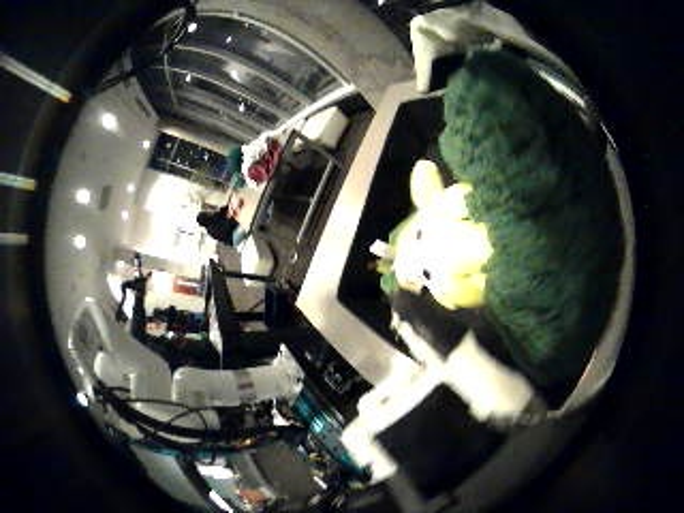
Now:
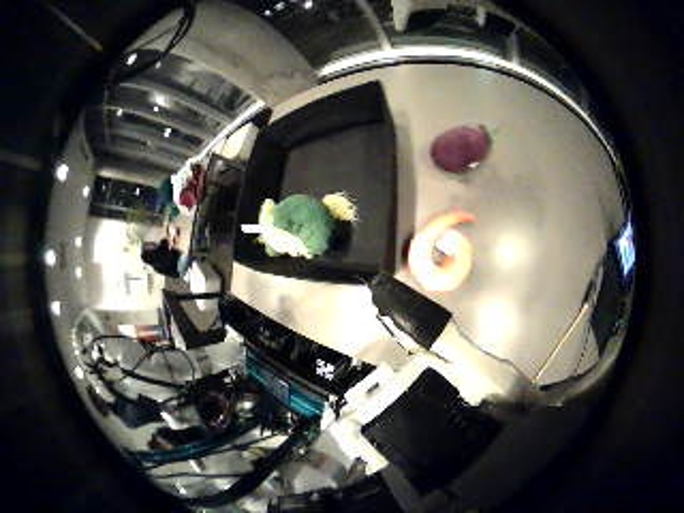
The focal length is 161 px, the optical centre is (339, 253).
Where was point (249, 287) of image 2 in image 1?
[325, 311]
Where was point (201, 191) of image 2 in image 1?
[275, 168]
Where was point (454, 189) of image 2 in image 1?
out of view
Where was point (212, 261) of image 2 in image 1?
[269, 239]
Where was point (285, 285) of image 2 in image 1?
hidden
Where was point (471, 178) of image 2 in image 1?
out of view
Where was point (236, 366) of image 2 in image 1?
[281, 395]
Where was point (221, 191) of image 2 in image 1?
[292, 172]
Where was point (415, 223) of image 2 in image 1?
out of view
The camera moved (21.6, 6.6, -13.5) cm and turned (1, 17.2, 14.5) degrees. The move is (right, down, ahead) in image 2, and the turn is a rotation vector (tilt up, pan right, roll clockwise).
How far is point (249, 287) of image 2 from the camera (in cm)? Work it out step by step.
Same point in image 1: (325, 311)
Lens distortion: too large to triangulate
Depth by eye ≈ 55.2 cm
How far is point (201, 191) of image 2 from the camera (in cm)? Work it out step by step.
Same point in image 1: (275, 168)
Lens distortion: too large to triangulate
Depth by eye ≈ 106.3 cm
